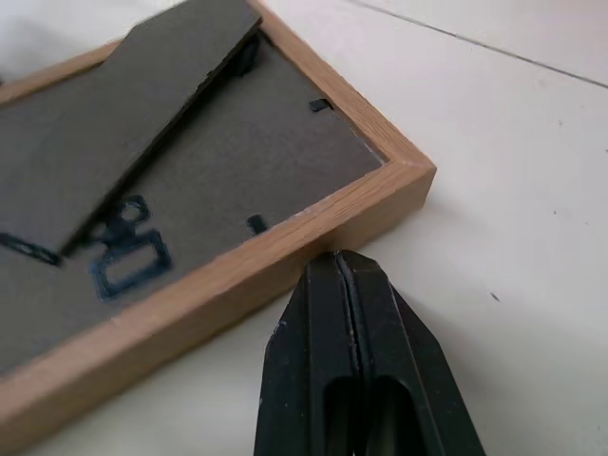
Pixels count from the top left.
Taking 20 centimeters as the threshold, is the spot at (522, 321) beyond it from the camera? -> no
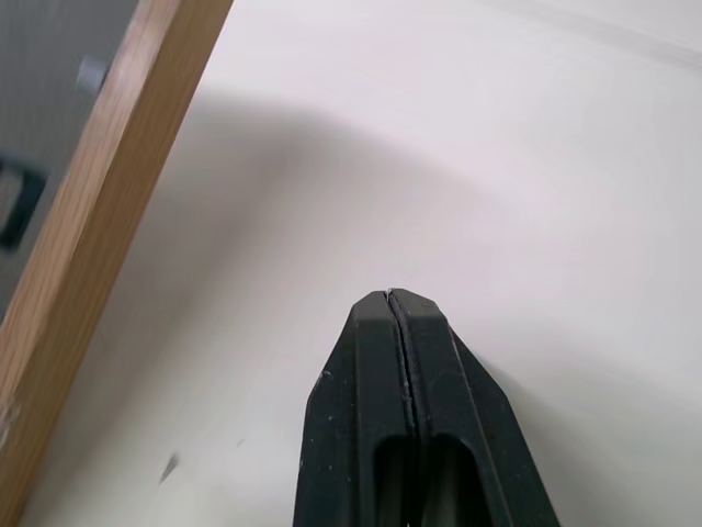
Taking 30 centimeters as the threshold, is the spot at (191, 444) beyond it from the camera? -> no
